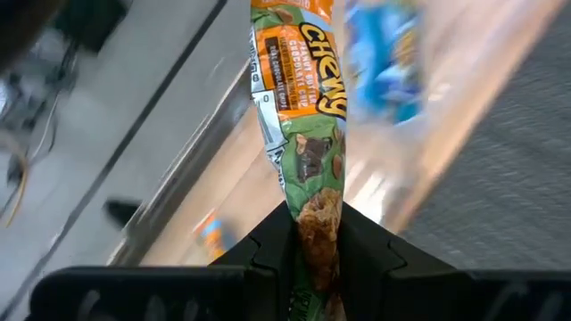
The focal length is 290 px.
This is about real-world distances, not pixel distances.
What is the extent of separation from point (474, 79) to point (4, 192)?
317.9cm

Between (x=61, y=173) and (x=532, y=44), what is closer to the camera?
(x=532, y=44)

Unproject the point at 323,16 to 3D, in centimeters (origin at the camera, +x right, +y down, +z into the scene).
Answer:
(1.2, -5.0, 9.7)

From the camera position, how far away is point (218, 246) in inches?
11.11

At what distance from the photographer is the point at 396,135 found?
0.859 feet

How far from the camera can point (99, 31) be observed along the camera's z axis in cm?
209.9

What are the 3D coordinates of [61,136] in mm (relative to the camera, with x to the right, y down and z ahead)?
(-1677, -200, 2115)

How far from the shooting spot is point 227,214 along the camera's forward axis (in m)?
0.312

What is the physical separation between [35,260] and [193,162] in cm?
228.2

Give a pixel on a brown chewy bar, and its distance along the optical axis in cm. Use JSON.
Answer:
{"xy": [308, 134], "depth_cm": 8.7}

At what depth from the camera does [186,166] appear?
0.337 metres

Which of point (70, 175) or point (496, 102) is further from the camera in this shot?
point (70, 175)

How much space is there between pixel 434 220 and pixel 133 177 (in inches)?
69.03

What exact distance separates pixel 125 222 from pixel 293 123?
0.324 meters

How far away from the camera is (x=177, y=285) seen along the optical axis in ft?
0.112

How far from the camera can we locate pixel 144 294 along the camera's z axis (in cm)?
3.5

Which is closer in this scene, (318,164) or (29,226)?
(318,164)

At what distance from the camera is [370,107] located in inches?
9.61
